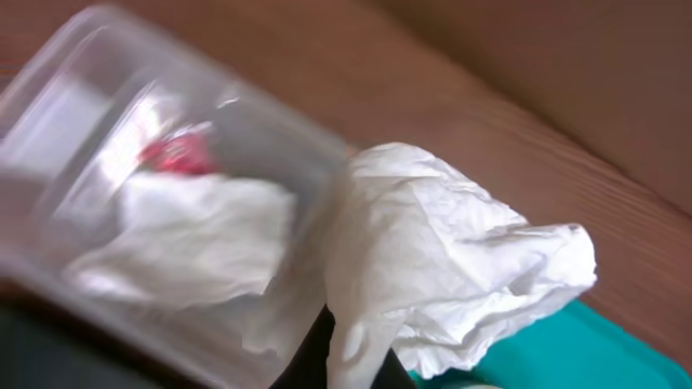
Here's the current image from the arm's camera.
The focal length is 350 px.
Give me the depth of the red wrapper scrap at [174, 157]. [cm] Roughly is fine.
about 33 cm
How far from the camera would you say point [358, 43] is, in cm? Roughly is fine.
about 38 cm
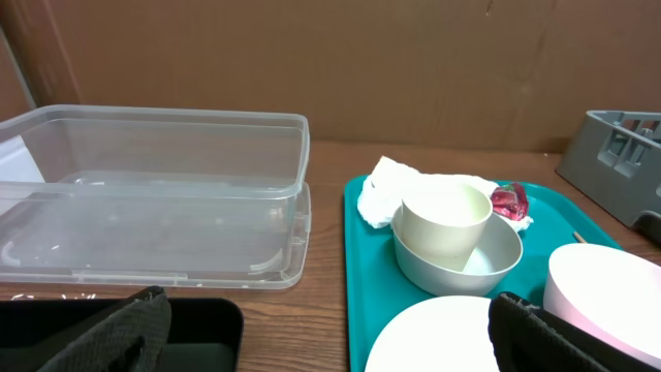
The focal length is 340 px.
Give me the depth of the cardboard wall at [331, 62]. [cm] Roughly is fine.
about 55 cm
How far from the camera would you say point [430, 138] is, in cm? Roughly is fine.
about 62 cm
